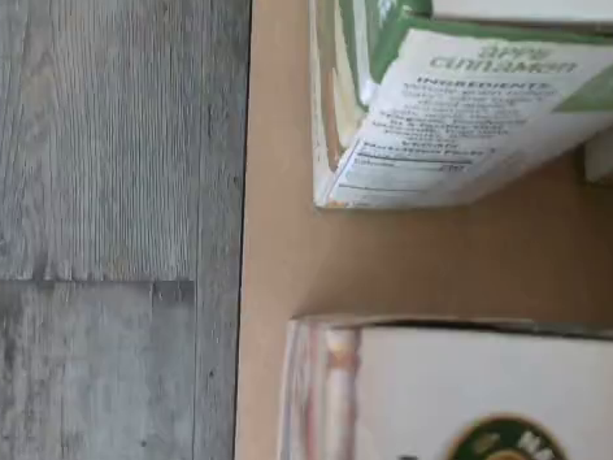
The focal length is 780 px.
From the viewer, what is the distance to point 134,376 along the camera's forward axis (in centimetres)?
38.9

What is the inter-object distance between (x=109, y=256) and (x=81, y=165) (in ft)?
0.164

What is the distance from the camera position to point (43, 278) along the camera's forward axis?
39.5 centimetres

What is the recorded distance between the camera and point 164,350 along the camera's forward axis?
15.39 inches

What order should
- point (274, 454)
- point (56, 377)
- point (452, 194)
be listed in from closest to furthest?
point (452, 194) → point (274, 454) → point (56, 377)

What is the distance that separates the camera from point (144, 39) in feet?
1.355

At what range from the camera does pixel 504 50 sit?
0.134 metres

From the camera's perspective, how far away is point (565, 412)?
11.3 centimetres

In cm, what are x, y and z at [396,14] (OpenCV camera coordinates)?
(1.5, -3.5, 12.9)

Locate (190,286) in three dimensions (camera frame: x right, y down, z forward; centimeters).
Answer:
(-5.9, 2.9, 39.5)

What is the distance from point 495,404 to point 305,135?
0.226m

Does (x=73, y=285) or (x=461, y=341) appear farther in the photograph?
(x=73, y=285)

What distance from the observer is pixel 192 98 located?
0.409 meters

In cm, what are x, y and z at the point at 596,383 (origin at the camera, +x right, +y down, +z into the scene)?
(4.2, 2.2, 11.4)

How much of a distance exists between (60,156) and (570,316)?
0.259 metres

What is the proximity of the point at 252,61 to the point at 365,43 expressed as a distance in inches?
7.00

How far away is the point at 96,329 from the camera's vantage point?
392mm

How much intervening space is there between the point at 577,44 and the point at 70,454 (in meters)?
0.330

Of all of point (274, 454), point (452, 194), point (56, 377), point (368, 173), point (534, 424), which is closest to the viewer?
point (534, 424)

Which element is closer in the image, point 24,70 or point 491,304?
point 491,304

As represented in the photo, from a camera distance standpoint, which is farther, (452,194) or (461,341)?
(452,194)

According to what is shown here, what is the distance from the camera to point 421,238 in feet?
1.060

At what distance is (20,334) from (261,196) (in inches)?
6.15
